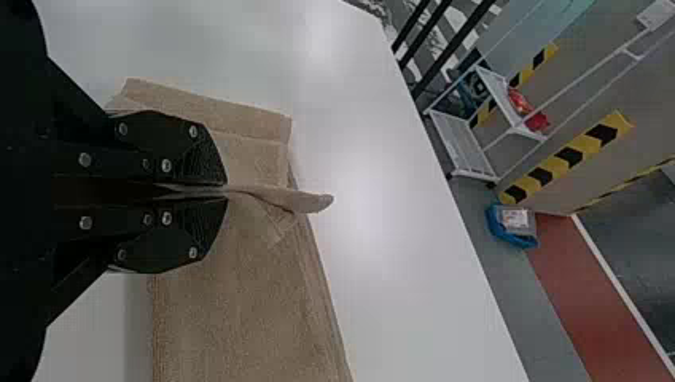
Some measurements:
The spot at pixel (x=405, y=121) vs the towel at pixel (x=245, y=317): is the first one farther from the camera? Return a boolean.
true
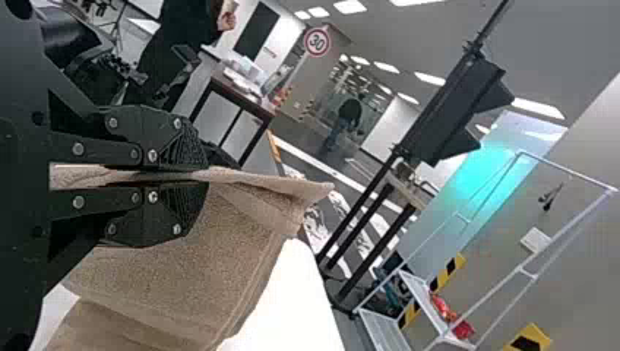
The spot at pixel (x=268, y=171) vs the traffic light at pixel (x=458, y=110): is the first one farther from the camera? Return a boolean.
true
